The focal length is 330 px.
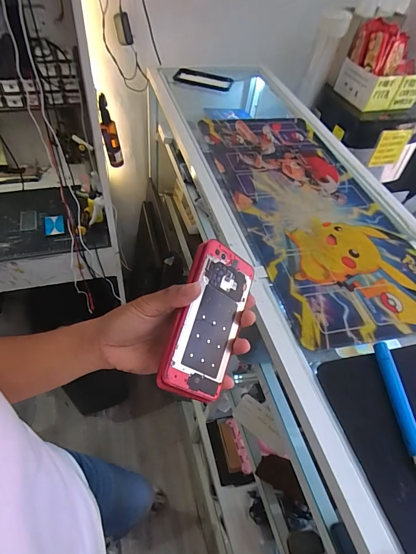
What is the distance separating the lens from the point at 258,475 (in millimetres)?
736

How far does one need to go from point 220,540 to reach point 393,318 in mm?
1088

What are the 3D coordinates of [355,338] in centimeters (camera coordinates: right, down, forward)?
(21.5, 9.5, 49.0)

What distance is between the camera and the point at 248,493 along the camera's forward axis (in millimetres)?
958

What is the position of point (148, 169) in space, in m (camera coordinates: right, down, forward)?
(-0.238, -0.407, 1.316)

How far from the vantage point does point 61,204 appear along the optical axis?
3.324 ft

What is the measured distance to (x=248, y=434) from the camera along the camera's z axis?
82.1 centimetres

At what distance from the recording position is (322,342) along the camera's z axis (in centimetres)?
47.9

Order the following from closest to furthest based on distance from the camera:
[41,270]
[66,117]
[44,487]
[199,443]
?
[44,487] < [41,270] < [66,117] < [199,443]

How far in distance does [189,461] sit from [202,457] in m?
0.056

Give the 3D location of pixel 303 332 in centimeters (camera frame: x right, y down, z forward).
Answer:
(13.8, 8.5, 48.7)

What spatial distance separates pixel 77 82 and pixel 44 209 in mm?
359

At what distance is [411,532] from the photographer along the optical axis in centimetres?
33.1

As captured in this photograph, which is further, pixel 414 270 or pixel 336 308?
pixel 414 270

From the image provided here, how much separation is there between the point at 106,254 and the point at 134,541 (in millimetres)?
1049

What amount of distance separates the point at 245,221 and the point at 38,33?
0.527 m

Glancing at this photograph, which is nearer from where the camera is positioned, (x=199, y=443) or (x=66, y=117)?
(x=66, y=117)

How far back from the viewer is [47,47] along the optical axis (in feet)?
2.302

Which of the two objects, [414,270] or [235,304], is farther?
[414,270]

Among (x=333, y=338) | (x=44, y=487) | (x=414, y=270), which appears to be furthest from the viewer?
(x=414, y=270)

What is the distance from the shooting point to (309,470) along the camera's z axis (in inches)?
21.14

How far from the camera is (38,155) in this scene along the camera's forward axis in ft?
3.438

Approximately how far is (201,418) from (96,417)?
0.527 metres
